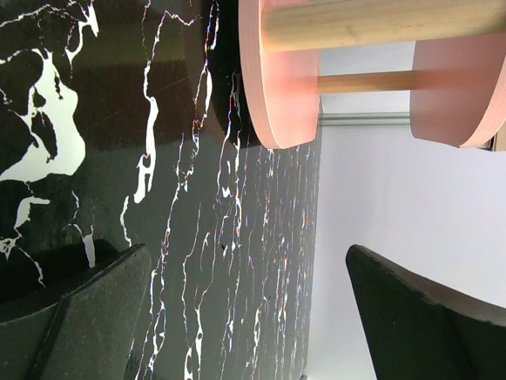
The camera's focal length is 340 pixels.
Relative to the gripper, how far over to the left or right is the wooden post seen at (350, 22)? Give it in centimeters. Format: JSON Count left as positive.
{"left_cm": -6.2}

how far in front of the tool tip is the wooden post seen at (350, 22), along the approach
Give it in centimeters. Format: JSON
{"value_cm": 15.2}

